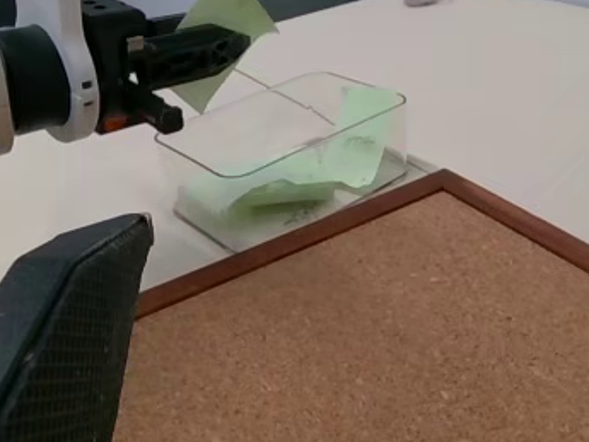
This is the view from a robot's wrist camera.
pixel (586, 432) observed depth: 250 mm
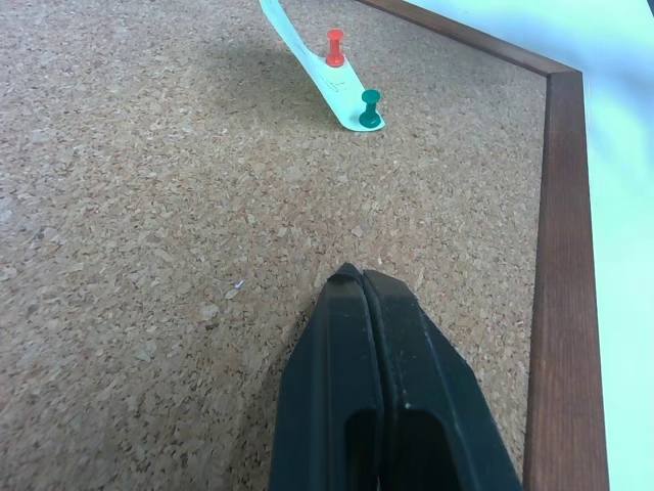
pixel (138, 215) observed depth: 104 mm
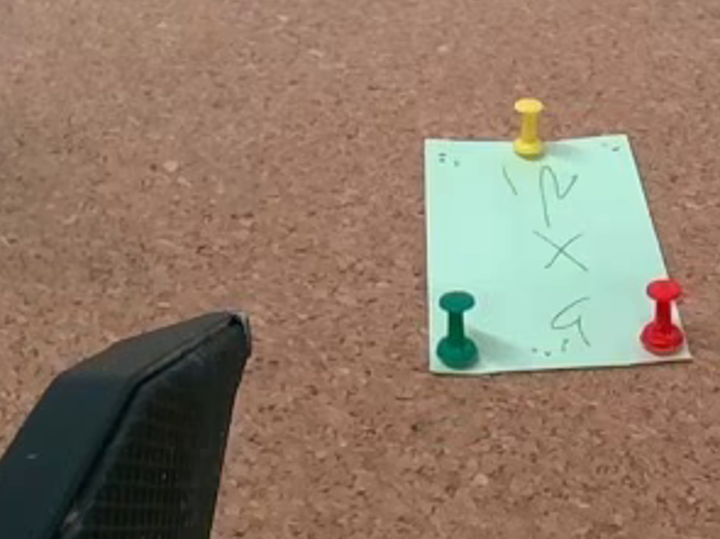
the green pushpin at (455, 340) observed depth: 182 mm
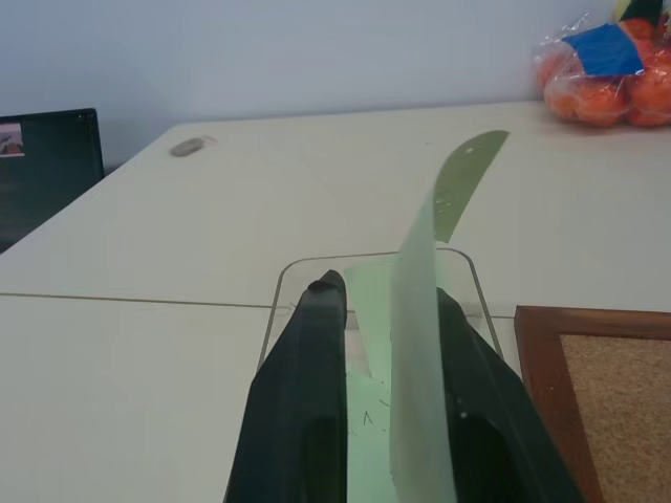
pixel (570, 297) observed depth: 271 mm
